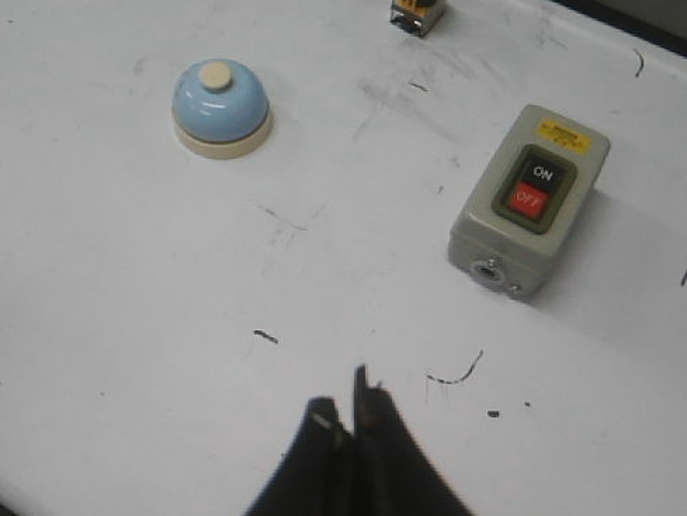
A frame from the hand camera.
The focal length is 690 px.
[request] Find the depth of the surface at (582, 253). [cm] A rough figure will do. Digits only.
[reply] 42
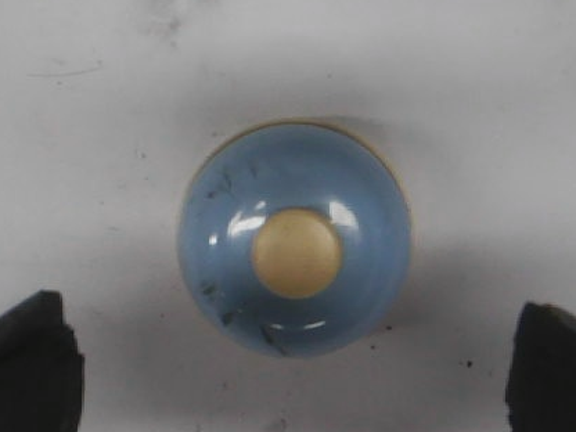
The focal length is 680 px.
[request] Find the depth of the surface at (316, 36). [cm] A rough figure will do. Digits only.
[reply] 19
